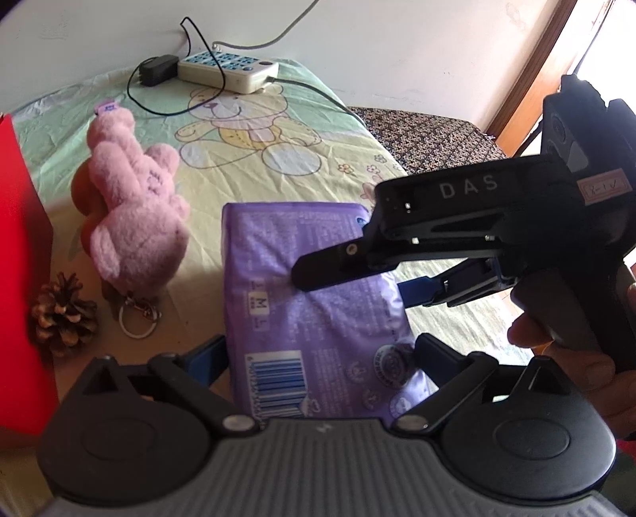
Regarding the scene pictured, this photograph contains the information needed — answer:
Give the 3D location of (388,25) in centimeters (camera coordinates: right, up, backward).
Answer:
(14.1, 55.7, -51.2)

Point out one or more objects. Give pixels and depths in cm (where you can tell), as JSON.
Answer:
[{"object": "red box", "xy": [20, 271]}, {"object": "cartoon bear cloth", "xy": [254, 119], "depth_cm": 33.6}, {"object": "pine cone", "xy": [64, 314]}]

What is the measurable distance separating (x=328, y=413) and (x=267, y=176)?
0.23m

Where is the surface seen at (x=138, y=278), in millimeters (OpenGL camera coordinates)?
(-108, -8, -144)

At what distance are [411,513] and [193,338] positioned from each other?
0.567ft

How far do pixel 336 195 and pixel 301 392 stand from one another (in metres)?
0.21

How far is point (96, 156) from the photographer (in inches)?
5.19

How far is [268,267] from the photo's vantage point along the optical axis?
0.459ft

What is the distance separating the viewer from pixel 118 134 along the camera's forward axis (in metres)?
0.15

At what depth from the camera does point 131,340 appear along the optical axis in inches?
6.28

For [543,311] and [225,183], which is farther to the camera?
[225,183]

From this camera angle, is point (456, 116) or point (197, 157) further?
point (456, 116)

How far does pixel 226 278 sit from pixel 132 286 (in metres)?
0.07

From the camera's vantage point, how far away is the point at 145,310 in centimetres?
17.3

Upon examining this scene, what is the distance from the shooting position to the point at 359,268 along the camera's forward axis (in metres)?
0.13

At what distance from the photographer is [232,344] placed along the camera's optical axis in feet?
0.39

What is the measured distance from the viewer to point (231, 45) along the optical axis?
422 mm

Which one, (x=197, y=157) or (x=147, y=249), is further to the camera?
(x=197, y=157)
